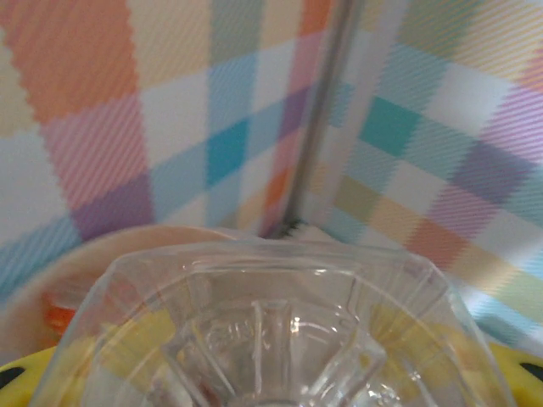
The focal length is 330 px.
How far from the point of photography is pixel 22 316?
268 millimetres

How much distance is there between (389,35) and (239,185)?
1.066 ft

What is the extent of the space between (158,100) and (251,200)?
1.057 ft

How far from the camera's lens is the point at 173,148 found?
0.363m

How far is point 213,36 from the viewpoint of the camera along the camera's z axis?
32.5cm

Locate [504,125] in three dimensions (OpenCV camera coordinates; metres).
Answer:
(0.341, -0.114, 0.472)

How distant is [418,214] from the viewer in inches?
24.58

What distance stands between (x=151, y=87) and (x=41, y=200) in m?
0.131

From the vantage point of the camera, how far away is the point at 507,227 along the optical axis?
1.771ft

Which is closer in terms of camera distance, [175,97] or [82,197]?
[82,197]

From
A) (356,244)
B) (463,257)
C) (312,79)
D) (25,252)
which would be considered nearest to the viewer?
(25,252)

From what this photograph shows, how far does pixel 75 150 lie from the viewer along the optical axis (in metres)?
0.266

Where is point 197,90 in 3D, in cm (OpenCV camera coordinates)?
(-7.2, -11.9, 34.6)

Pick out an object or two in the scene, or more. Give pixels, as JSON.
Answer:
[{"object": "held bottle", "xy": [271, 340]}]

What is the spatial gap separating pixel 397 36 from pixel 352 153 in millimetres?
215

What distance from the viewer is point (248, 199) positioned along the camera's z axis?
0.600m

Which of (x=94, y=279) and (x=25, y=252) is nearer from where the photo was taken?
(x=25, y=252)

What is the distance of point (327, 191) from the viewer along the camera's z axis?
72.6cm
